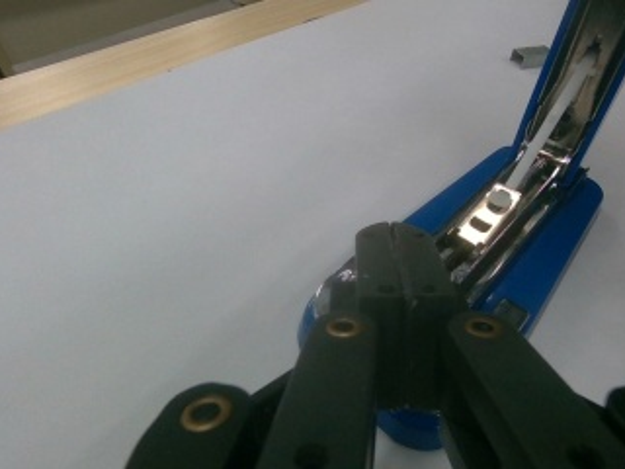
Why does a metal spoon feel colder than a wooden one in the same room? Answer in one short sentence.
Metal conducts heat away from your hand faster than wood does.
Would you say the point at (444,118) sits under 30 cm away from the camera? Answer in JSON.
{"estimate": true}
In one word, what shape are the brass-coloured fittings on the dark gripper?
Round
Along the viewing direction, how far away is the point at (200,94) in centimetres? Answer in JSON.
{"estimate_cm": 23.4}
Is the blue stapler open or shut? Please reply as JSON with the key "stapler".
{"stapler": "open"}
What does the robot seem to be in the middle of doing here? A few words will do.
Loading or handling a stapler
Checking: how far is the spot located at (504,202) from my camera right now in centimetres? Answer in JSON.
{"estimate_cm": 12.5}
